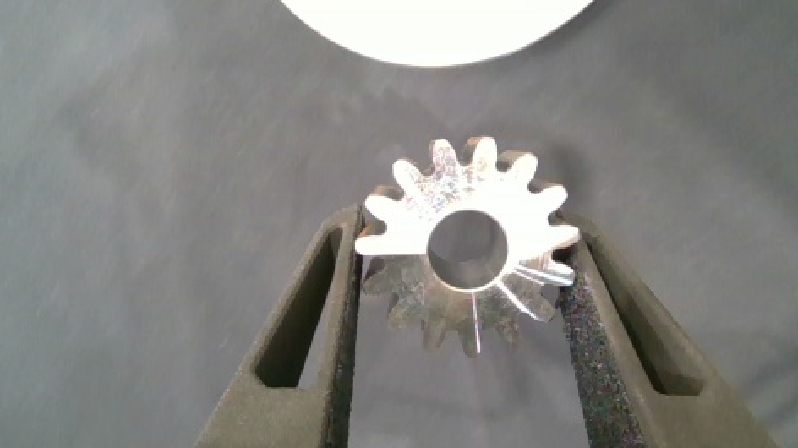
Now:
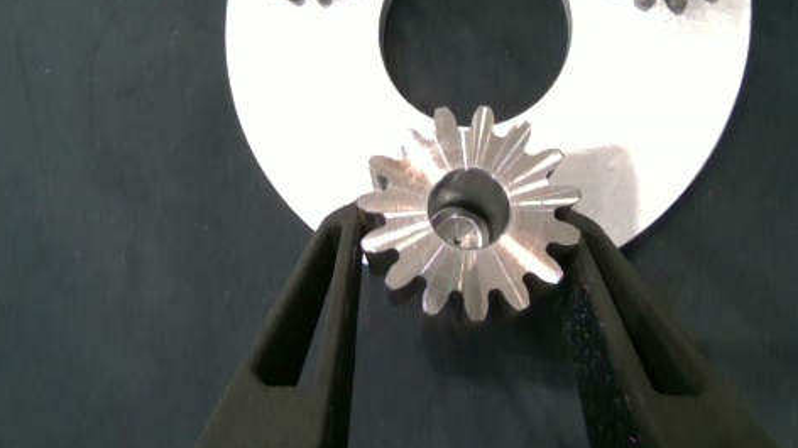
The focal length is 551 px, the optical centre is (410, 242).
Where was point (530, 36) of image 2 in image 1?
out of view
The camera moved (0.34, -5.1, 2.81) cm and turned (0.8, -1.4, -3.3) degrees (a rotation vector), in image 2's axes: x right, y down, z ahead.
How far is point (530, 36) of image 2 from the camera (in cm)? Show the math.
Match in image 1: out of view, so can't triangulate
Depth ≈ 14.8 cm
